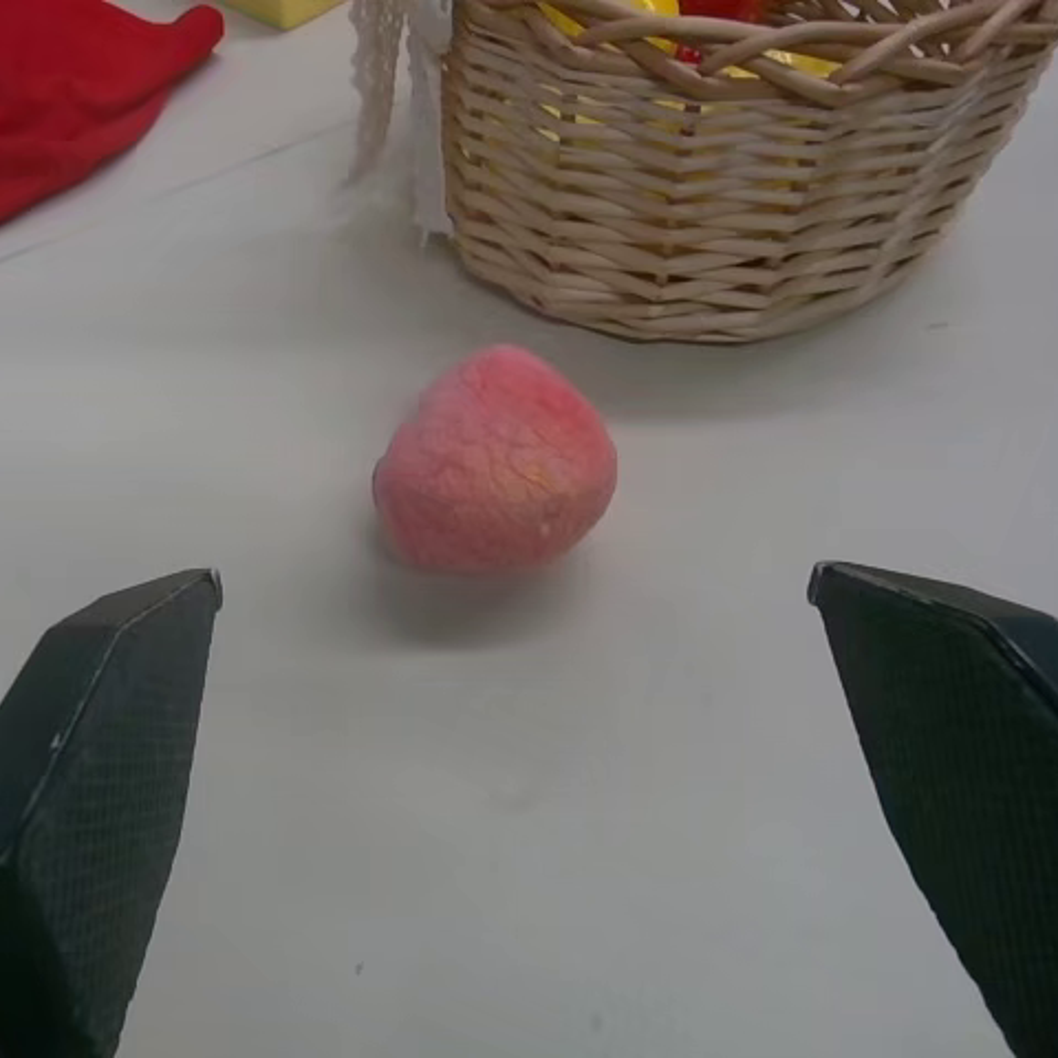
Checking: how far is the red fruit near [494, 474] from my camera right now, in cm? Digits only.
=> 20.0
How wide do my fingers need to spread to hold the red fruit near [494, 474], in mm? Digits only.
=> 59
